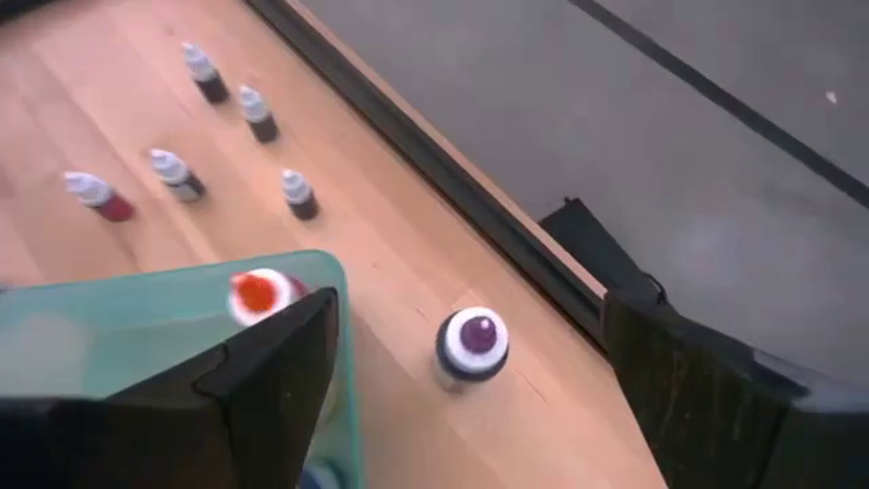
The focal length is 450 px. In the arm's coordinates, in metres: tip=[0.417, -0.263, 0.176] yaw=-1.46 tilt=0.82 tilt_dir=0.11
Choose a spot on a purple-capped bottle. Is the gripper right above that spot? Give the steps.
Purple-capped bottle: at (471, 344)
Where the gripper would land: (450, 407)
Gap right in the image ≈ 0.006 m
Gap up in the image ≈ 0.013 m
Image right, in the arm's axes = (cos(yaw), sin(yaw)) = (cos(-1.46), sin(-1.46)) = (0.111, -0.994)
Image up, in the arm's axes = (-sin(yaw), cos(yaw)) = (0.994, 0.111)
Move = gap right * image right + gap up * image up = 0.006 * (0.111, -0.994) + 0.013 * (0.994, 0.111) = (0.014, -0.005) m
Target = tip + move = (0.417, -0.263) + (0.014, -0.005) = (0.431, -0.268) m
Distance to move = sqrt(0.014^2 + (-0.005)^2) = 0.015 m
Lined up (within 0.02 m)? 0.015 < 0.02, so yes
